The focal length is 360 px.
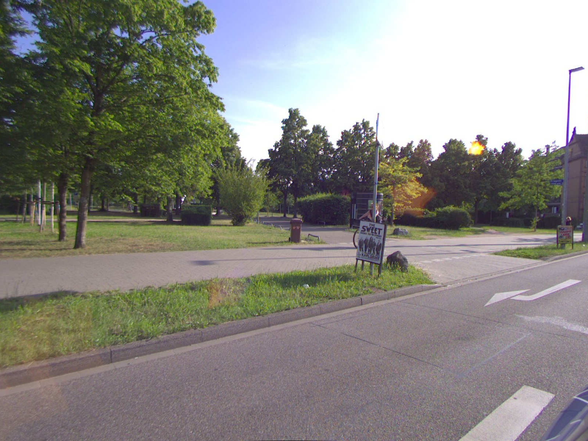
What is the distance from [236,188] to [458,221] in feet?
70.7

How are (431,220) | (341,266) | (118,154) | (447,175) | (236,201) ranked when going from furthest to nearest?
(447,175) > (431,220) > (236,201) > (118,154) > (341,266)

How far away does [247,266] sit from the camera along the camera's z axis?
8452 millimetres

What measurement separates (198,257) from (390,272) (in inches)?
185

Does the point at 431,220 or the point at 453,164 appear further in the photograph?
the point at 453,164

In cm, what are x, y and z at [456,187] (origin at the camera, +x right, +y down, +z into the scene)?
(2380, -463, 5351)

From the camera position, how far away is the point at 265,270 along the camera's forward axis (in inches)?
316

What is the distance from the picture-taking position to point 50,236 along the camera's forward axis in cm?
1392

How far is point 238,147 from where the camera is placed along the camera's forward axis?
52.6m

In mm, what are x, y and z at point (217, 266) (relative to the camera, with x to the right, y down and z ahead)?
(-1714, 994, 8154)

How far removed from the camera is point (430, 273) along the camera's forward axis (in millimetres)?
9128

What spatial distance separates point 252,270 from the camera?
791cm

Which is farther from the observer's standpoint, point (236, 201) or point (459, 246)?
point (236, 201)

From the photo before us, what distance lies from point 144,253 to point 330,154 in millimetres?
40281

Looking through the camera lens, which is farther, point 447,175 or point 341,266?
point 447,175

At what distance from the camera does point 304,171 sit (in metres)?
44.1

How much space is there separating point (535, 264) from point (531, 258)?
1.13m

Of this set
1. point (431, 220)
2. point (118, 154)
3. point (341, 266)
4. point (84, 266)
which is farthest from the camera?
point (431, 220)

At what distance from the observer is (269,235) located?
16920 millimetres

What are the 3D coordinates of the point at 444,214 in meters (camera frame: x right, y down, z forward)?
(15.18, -0.62, 36.77)

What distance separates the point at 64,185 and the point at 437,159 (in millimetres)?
49548

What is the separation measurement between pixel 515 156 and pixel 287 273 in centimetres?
5897

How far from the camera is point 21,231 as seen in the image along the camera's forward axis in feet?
48.2
